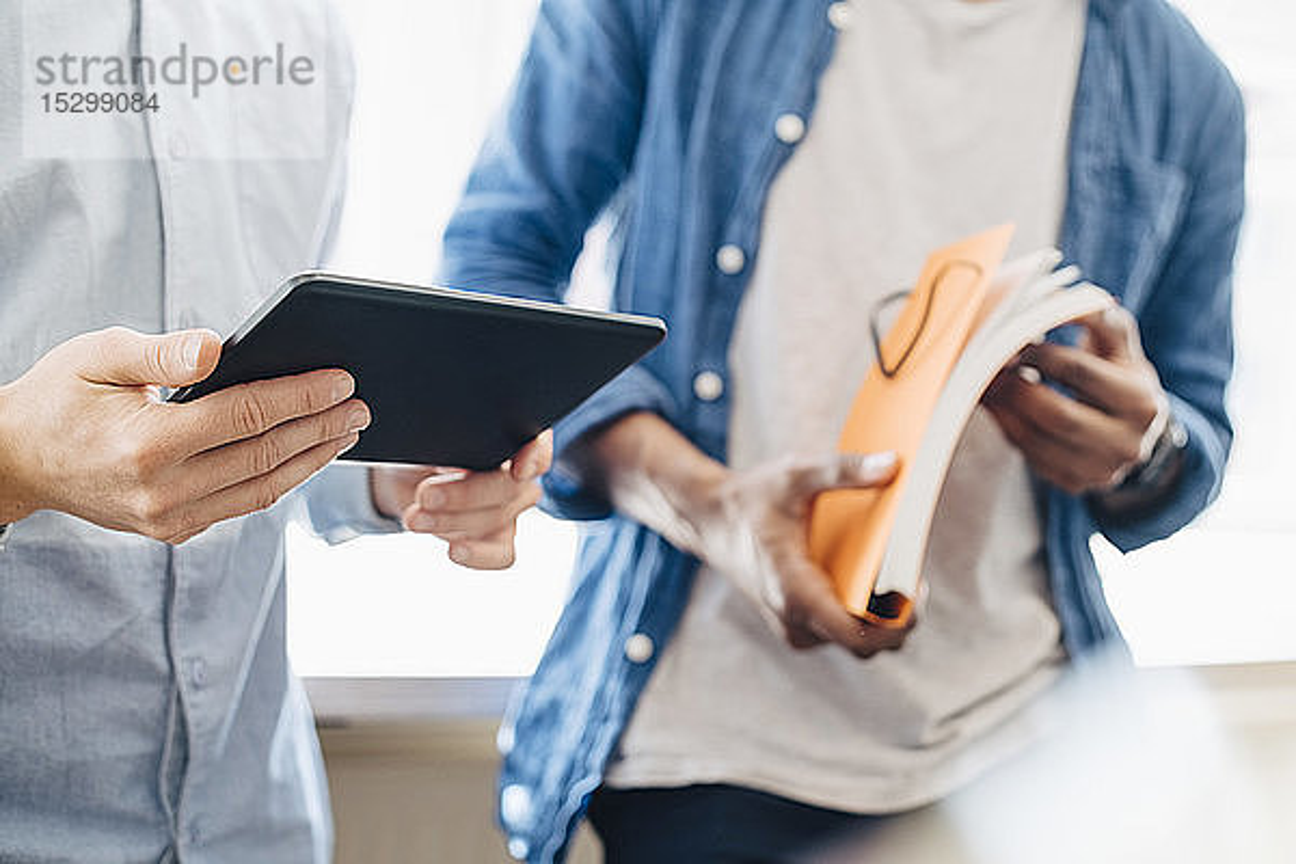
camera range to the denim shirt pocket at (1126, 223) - 1.294 m
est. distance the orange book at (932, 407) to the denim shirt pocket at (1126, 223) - 0.274 m
